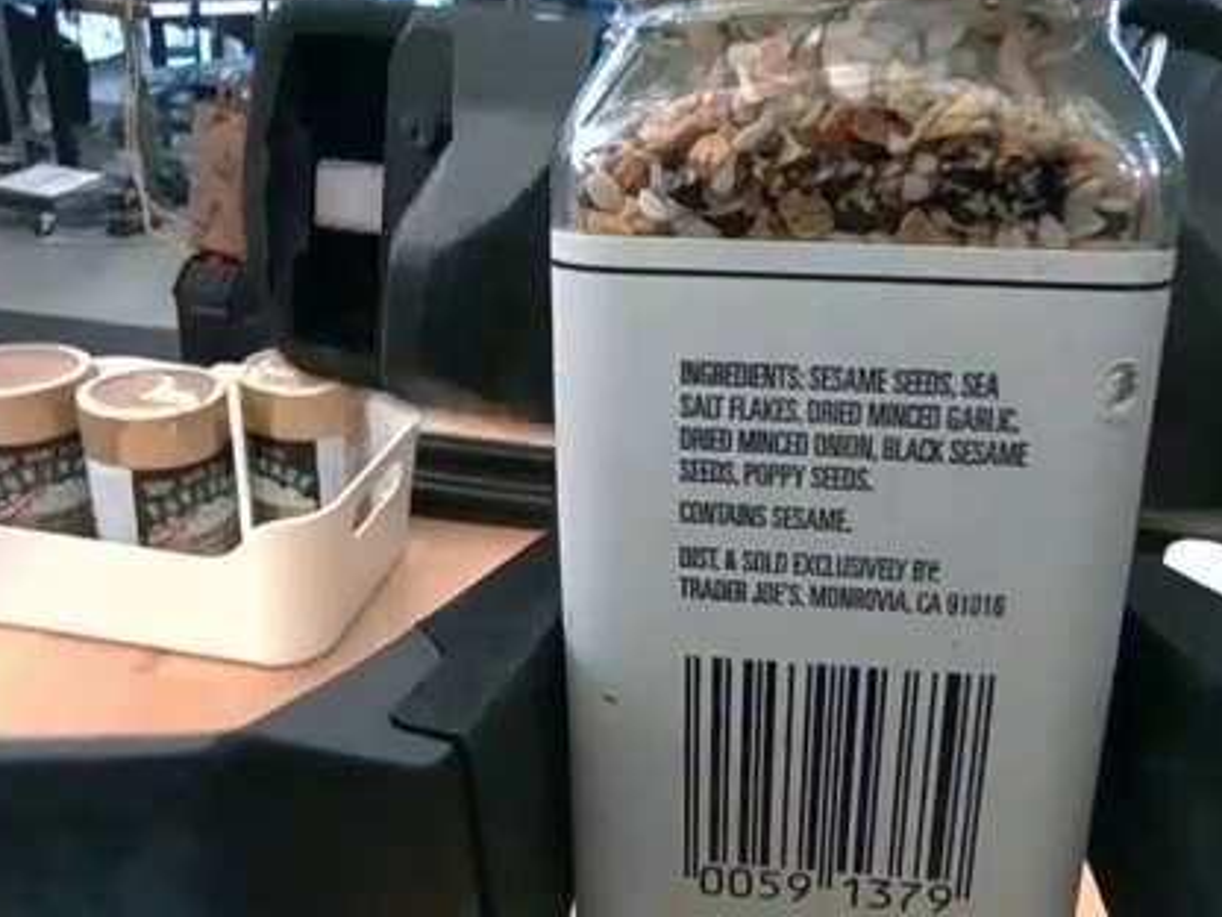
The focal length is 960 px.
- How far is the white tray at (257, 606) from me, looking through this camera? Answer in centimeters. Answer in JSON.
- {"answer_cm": 41.1}
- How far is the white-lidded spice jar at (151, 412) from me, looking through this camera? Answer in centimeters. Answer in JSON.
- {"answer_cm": 40.1}
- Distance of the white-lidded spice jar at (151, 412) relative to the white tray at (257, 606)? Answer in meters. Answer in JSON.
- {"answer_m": 0.094}
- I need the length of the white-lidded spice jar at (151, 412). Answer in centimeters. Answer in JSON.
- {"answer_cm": 8.1}
